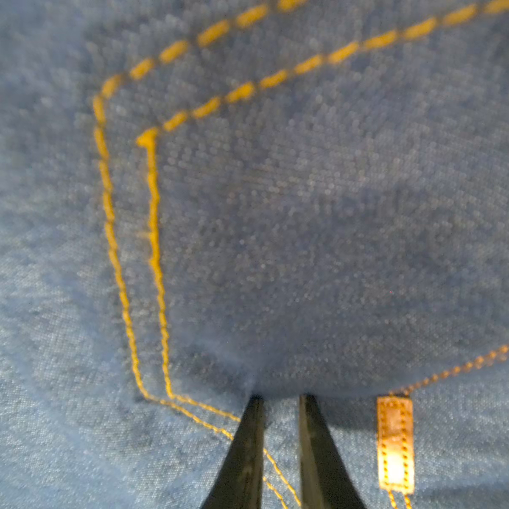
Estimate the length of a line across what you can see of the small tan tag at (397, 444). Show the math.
True span ≈ 1.2 cm
Edges: (377, 445), (413, 444)
Apparent span = √((413 − 377)² + (445 − 444)²) = 36 px
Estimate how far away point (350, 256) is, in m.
0.069
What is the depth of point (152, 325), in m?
0.080
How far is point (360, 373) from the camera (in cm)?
8.3
